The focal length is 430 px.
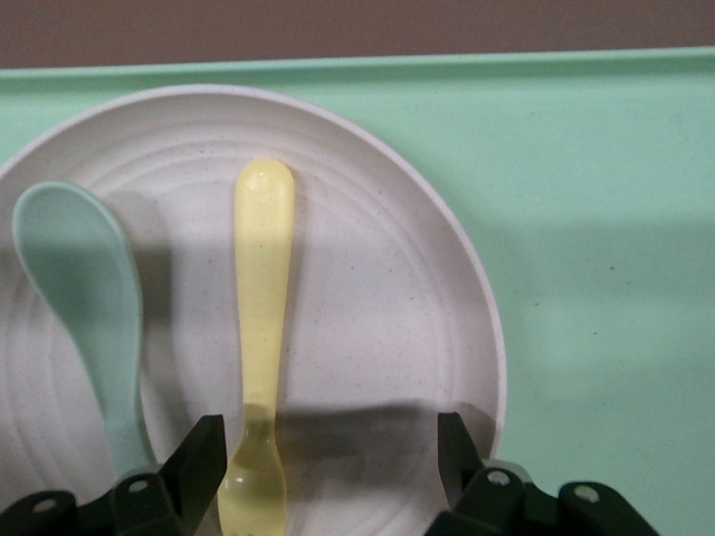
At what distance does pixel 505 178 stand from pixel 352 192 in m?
0.059

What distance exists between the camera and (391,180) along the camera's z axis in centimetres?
14.6

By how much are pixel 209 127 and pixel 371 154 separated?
5.9 centimetres

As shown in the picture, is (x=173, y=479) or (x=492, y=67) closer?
(x=173, y=479)

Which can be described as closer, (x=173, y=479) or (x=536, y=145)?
(x=173, y=479)

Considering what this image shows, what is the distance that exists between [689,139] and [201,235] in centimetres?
18.9

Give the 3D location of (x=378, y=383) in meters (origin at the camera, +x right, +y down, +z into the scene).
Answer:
(0.007, 0.044, 0.167)

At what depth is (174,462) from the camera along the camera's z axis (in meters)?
0.120

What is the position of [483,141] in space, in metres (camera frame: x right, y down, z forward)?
(0.047, -0.049, 0.164)

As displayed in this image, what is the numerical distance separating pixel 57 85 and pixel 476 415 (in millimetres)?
195

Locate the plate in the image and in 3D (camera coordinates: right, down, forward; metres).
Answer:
(380, 290), at (0.008, 0.008, 0.165)

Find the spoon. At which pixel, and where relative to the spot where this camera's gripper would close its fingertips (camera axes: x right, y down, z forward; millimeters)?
(84, 302), offset (-86, -48, -13)

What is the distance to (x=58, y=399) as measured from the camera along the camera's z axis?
16.7cm

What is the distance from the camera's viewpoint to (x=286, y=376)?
0.550 feet

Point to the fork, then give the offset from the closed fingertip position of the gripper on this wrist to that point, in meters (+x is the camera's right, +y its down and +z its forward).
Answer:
(264, 290), offset (-0.024, -0.052, -0.007)

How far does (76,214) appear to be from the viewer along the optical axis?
14.5cm

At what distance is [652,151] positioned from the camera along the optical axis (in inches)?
6.40

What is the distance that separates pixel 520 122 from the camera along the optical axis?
6.42 inches

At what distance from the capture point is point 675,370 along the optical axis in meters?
0.167
